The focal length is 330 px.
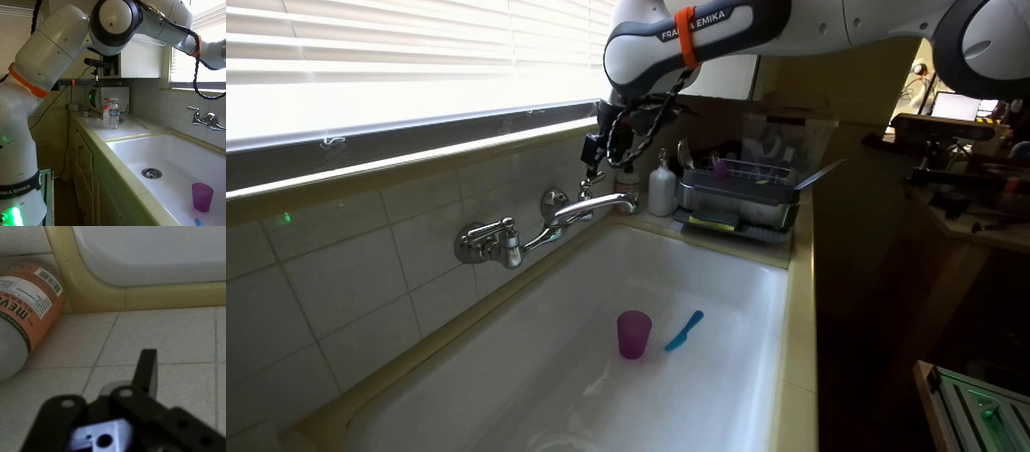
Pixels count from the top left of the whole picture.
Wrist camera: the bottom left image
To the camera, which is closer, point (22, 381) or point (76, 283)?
point (22, 381)

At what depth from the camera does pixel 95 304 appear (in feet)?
1.242

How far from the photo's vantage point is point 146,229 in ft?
1.256

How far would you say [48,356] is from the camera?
331 mm

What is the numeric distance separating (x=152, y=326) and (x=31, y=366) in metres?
0.119

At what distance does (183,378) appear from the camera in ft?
0.860

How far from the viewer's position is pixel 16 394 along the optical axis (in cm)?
29.7

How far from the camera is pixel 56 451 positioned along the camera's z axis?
9.2 cm

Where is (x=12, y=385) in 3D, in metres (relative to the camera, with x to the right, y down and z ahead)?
(-0.084, 0.040, 0.307)

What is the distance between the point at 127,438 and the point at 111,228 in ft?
0.971

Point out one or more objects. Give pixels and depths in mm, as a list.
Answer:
- orange-labelled soap bottle [28,293]: 312 mm

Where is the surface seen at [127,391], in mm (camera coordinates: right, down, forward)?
(5, 18, 117)

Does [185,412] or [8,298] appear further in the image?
[8,298]

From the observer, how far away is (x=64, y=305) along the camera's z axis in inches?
15.10

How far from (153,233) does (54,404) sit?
30.7 centimetres

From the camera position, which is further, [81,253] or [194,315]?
[81,253]

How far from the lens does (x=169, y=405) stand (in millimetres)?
243

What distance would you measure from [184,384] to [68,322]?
6.67 inches
